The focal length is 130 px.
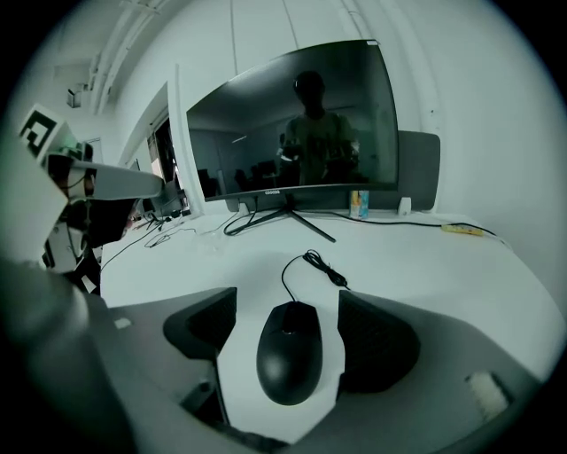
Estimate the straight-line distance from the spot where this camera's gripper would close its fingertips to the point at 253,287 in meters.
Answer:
0.127

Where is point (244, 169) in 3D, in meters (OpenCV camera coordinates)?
(-0.119, -0.157, 0.362)

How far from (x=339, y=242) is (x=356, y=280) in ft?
0.359

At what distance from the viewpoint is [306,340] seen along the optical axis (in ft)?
0.330

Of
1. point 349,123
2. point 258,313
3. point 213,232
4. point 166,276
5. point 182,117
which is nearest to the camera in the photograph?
point 258,313

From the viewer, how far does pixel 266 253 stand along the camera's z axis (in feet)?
0.969

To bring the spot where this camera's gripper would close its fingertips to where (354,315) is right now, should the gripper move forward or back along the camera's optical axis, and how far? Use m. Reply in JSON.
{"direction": "back", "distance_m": 0.047}

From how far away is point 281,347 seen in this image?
0.094 m

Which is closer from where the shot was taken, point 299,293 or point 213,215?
point 299,293

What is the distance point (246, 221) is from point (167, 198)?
2.475 feet

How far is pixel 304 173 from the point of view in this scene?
308 millimetres

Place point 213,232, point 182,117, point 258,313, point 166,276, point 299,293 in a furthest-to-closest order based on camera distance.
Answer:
point 182,117, point 213,232, point 166,276, point 299,293, point 258,313

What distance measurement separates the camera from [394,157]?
0.217m

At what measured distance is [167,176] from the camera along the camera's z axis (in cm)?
122.9

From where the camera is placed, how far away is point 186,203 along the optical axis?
30.62 inches

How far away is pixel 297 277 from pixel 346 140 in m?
0.291

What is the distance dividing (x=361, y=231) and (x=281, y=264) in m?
0.211

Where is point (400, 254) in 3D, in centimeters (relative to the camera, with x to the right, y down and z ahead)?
(22.4, 6.0, 20.9)

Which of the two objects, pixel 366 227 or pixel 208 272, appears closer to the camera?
pixel 208 272

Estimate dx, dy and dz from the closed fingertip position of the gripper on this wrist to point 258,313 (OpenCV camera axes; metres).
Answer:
(-0.031, 0.073, 0.060)

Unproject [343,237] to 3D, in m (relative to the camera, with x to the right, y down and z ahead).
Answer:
(0.137, 0.031, 0.301)

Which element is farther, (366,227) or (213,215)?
(213,215)

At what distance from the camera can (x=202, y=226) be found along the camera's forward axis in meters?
0.530

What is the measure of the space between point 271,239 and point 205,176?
0.338 metres

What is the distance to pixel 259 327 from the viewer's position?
0.482 feet

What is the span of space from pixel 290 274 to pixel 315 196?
0.297m

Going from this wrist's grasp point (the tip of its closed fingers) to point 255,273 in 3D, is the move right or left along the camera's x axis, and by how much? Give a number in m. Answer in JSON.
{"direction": "left", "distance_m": 0.049}
